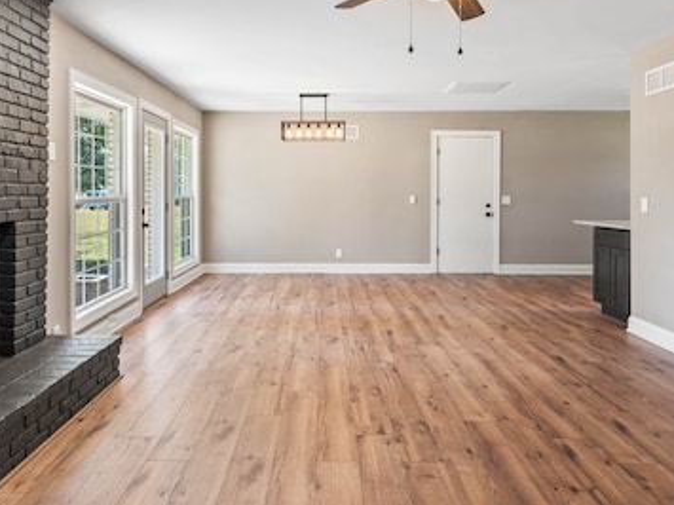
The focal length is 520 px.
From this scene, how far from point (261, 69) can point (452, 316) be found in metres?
3.09

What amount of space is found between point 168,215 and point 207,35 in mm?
2640

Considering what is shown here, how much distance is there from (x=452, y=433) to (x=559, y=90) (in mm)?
4879

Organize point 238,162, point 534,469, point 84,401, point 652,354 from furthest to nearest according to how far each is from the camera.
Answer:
point 238,162, point 652,354, point 84,401, point 534,469

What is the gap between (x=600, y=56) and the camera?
4.50 meters

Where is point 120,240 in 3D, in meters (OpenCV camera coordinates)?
(-2.02, -0.13, 4.76)

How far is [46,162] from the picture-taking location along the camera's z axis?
3.19 metres

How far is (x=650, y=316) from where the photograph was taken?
14.2 feet

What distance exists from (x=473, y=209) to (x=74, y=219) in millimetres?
5549

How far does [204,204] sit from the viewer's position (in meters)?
7.55

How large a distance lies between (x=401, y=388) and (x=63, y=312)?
7.76 ft

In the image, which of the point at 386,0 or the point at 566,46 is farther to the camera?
the point at 566,46

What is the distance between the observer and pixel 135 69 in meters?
4.75

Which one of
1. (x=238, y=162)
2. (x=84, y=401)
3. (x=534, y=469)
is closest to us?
(x=534, y=469)

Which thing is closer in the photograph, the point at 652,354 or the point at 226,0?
the point at 226,0

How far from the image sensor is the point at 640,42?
4.07m

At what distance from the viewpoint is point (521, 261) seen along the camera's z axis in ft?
25.2

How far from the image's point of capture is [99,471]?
2.30 m

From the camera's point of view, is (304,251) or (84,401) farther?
(304,251)

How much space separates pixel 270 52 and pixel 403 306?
9.61 feet

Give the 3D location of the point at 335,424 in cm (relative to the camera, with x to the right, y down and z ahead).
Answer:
(-2, 87, 278)

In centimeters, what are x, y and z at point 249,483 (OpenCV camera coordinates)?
(-36, 94, 224)

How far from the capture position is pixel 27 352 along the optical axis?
2.96m
